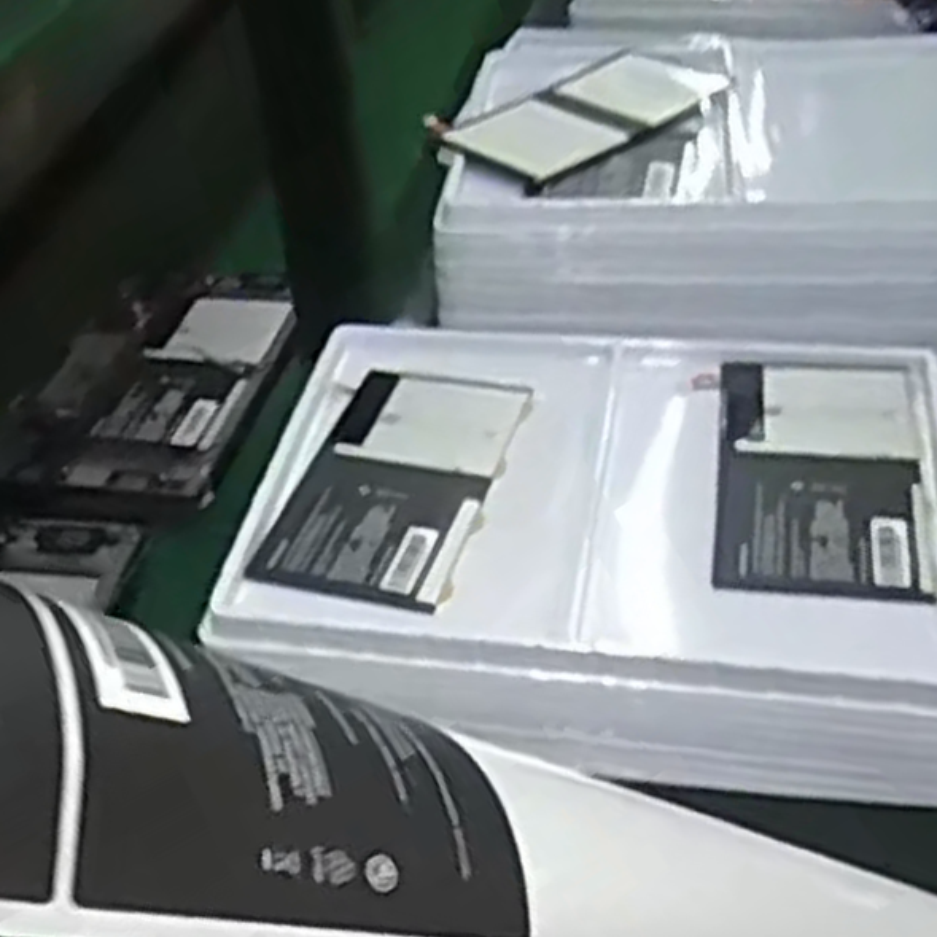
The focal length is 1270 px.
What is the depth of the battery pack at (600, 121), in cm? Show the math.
Edge pixels: (436, 132), (729, 79)
Real size ≈ 17.8 cm
Size in pixels = sqrt((729 - 436)^2 + (132 - 79)^2) = 298 px
Distance = focal length * real size / size in pixels = 1270 * 17.8 / 298 = 75.9 cm
